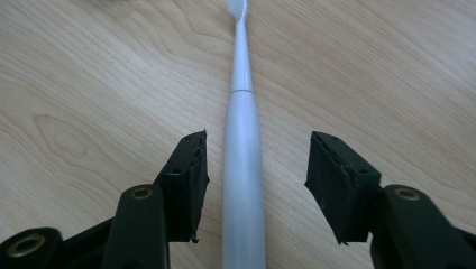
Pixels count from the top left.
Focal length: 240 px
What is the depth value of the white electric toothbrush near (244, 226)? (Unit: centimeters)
13.8 cm.

